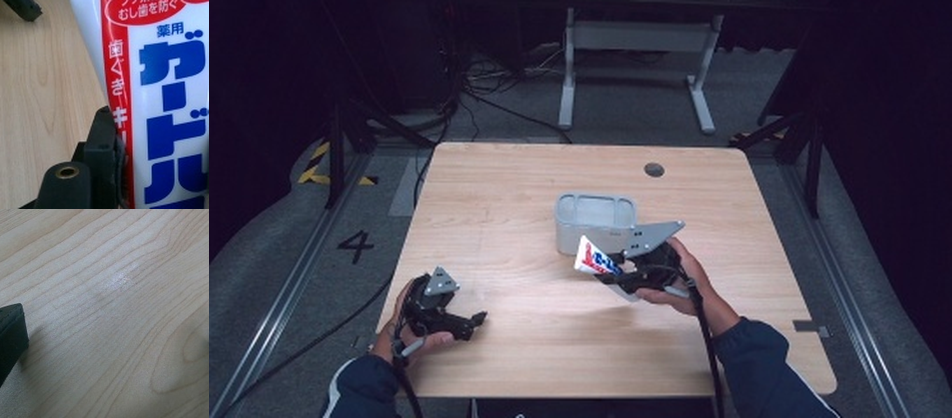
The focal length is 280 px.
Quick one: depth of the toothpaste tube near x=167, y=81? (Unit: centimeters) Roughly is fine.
Somewhere near 7 centimeters.
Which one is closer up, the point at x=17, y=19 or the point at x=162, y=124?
The point at x=162, y=124 is closer.
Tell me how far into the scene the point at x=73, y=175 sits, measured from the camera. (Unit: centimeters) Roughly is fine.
7 centimeters or so.
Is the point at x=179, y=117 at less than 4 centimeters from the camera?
no
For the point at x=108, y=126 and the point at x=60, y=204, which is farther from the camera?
I think the point at x=108, y=126.
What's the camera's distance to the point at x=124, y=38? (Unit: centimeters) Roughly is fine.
7 centimeters or so.
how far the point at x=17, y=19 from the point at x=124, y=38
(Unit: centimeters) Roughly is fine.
Straight line: 26 centimeters.
